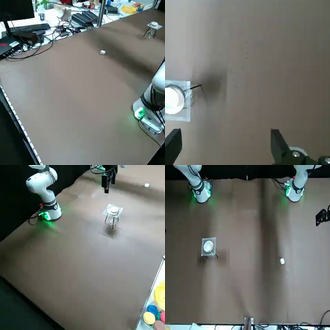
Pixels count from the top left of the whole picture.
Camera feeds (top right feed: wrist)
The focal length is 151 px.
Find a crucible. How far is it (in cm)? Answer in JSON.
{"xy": [170, 99], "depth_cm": 45.2}
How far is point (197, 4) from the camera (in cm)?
57.5
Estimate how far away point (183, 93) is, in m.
0.466
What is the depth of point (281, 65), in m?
0.583
